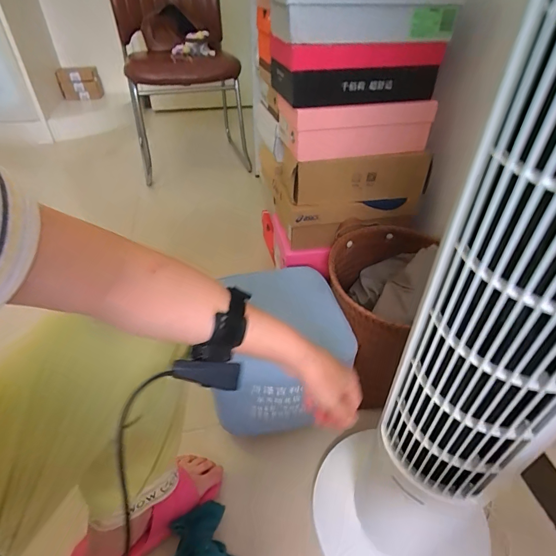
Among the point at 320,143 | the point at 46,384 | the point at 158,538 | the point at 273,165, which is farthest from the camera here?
the point at 273,165

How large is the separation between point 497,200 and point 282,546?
3.103ft

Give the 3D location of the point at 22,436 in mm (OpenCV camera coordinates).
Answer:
(-250, 155, 356)

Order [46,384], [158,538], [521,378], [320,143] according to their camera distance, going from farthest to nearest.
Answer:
[320,143], [158,538], [46,384], [521,378]

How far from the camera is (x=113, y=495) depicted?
44.9cm

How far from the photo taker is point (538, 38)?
175mm

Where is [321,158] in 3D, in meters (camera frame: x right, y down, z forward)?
(0.092, -0.257, 0.782)

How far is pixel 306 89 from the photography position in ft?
2.161

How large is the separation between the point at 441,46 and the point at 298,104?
0.297 m

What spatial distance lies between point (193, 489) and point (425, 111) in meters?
0.843

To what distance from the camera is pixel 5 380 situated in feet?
1.184

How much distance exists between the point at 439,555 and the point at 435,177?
2.327 feet

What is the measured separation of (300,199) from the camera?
798 mm

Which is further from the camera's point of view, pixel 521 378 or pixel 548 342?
pixel 521 378

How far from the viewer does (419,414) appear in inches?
14.27

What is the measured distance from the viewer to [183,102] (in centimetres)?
257.5

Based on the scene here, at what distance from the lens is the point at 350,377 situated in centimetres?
45.0

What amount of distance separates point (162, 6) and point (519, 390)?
207.4cm

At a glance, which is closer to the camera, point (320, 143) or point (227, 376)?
point (227, 376)

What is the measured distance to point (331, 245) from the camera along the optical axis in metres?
0.849

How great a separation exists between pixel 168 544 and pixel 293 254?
0.594m

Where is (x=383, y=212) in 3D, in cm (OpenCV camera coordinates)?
(24.5, -15.3, 85.0)

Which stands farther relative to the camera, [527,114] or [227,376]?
[227,376]
